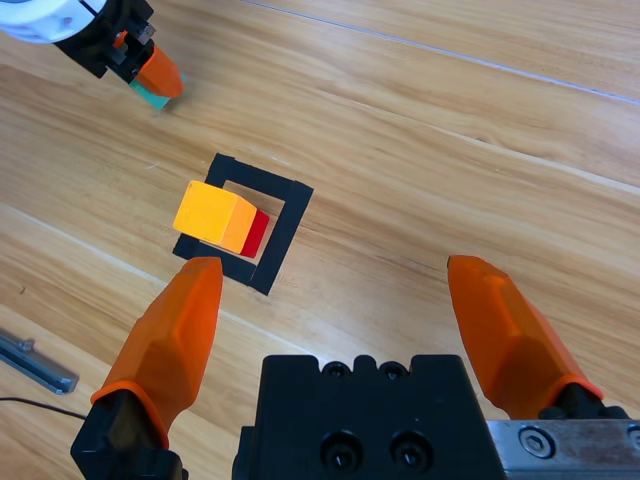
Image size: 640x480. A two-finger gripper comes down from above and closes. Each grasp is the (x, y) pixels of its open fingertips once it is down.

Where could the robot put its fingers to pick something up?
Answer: [[205, 272], [240, 169]]

